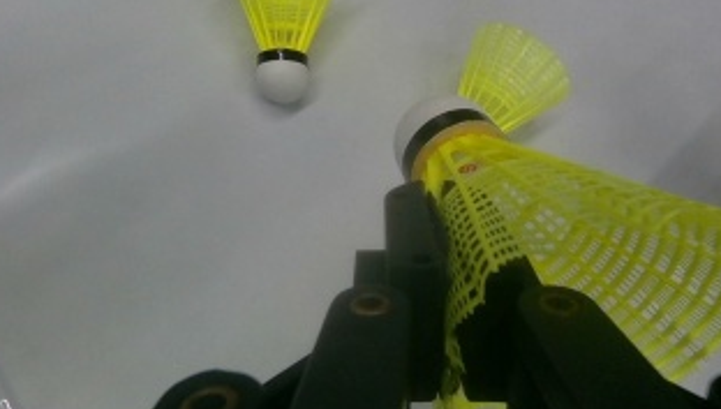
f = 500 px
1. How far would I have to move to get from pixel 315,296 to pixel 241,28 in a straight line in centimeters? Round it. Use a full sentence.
The real-world distance between pixel 315,296 and pixel 241,28 is approximately 16cm.
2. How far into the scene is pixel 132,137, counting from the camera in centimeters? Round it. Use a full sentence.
From the lens, pixel 132,137 is about 25cm away.
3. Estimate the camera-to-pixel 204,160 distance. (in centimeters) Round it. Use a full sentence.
The depth of pixel 204,160 is 25cm.
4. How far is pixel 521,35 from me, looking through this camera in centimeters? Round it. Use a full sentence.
The camera is separated from pixel 521,35 by 26cm.
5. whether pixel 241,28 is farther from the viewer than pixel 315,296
Yes
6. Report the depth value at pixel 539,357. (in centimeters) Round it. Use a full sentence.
In this image, the depth of pixel 539,357 is roughly 6cm.
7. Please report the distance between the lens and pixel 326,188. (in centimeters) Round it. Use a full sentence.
In camera coordinates, pixel 326,188 has a depth of 26cm.
